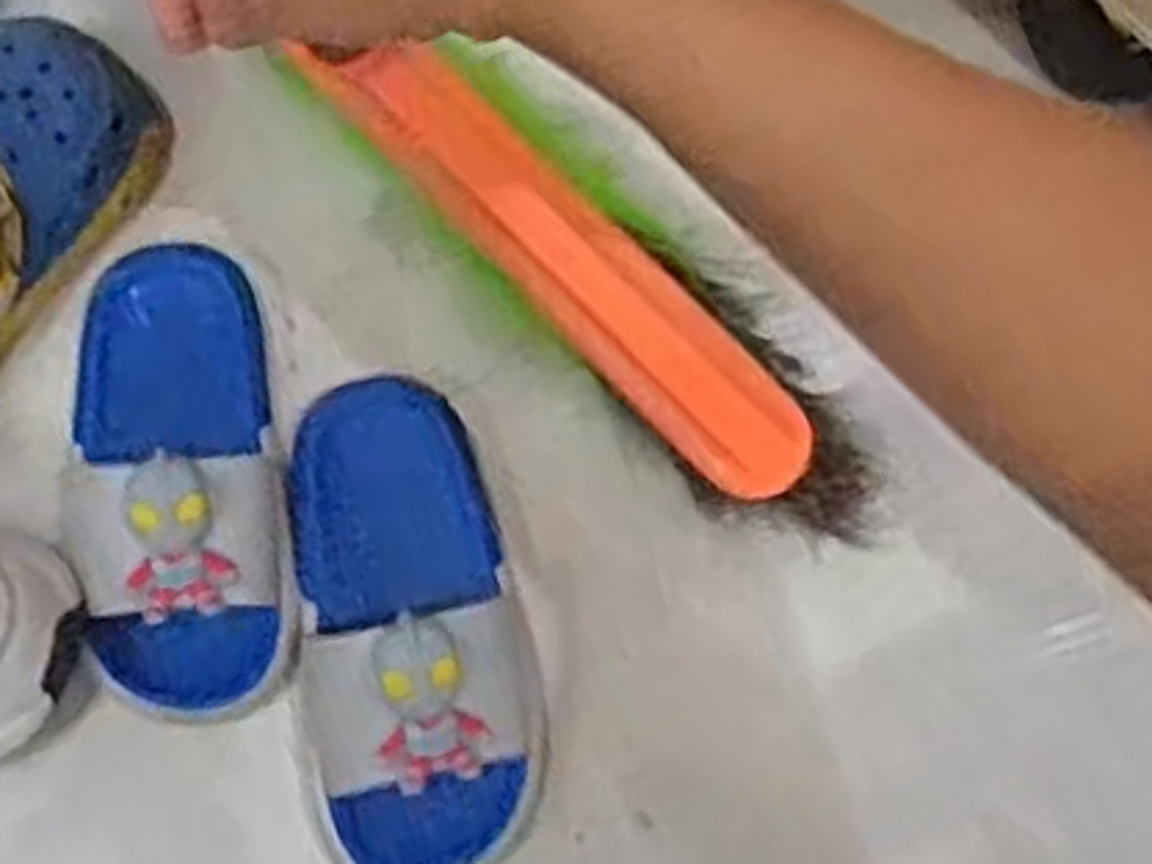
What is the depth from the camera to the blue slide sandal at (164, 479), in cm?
56.1
